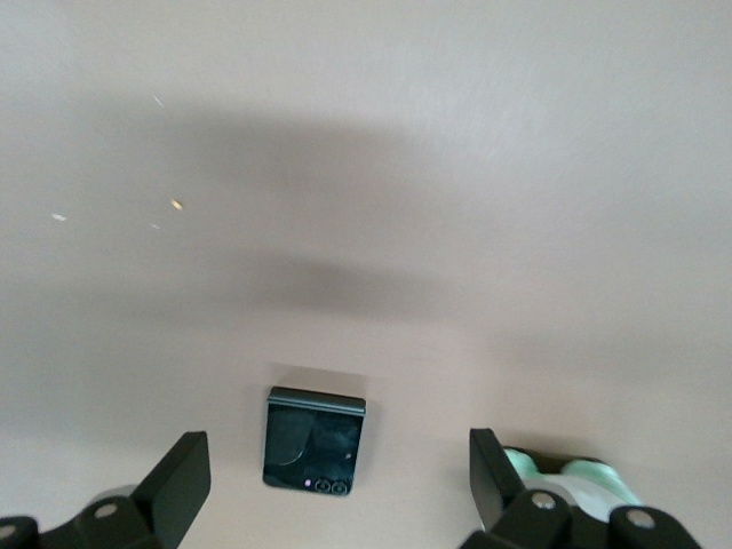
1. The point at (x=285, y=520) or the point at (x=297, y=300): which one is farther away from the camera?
the point at (x=285, y=520)
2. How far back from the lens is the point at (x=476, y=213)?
Its depth is about 11.2in.
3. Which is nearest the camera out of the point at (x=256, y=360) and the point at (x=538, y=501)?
The point at (x=538, y=501).
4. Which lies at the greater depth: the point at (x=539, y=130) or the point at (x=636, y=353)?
Looks like the point at (x=636, y=353).
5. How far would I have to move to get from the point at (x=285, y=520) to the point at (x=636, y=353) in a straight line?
approx 12.2in
